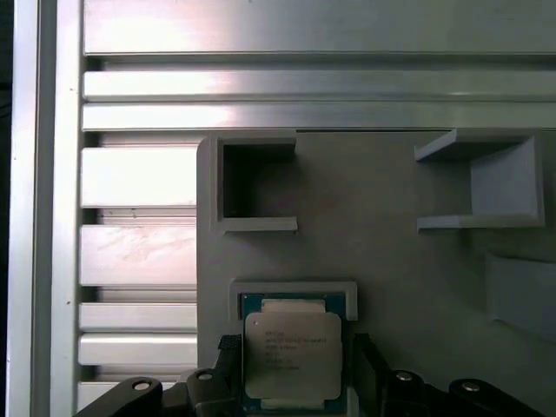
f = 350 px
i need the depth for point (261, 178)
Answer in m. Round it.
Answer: 0.17 metres
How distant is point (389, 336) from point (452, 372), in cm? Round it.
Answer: 4 centimetres
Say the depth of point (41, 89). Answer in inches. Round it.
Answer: 7 inches
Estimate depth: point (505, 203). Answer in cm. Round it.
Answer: 14 centimetres
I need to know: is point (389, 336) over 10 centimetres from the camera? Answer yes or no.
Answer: yes
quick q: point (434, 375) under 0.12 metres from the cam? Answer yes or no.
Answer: no
